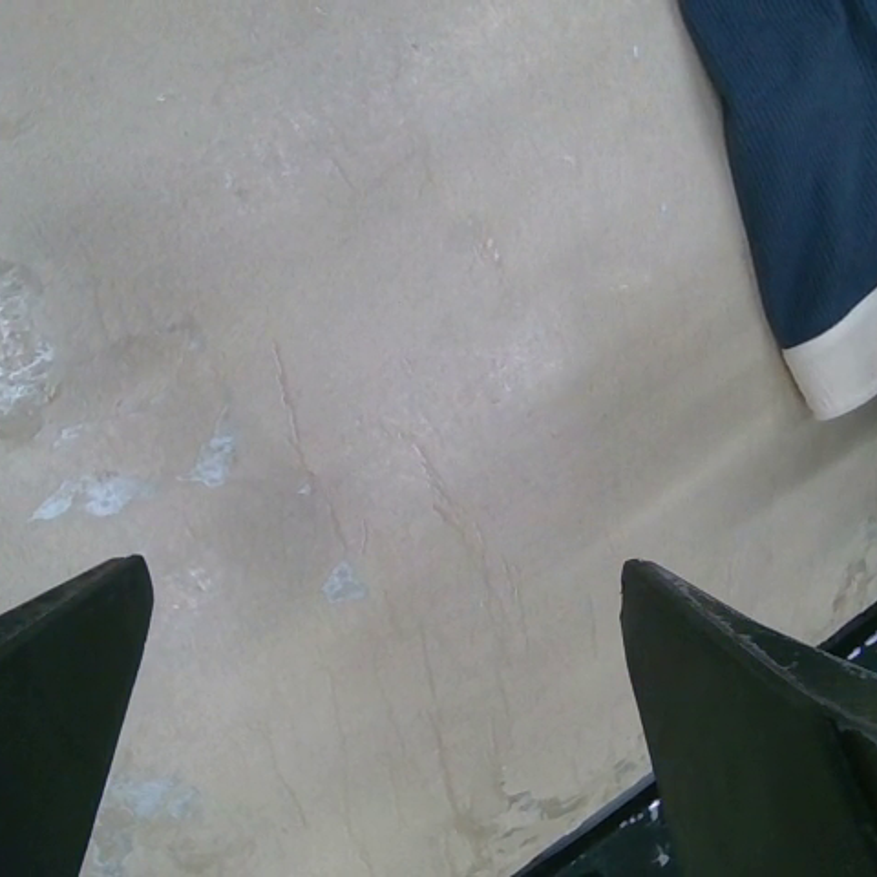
(1) How far sideways must you move the gripper to be aligned with the navy fabric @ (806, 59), in inches?
Solution: right by 5.8
(2) How far does the hand have to reach forward to get level with the navy fabric, in inches? Just the number.
Solution: 8.5
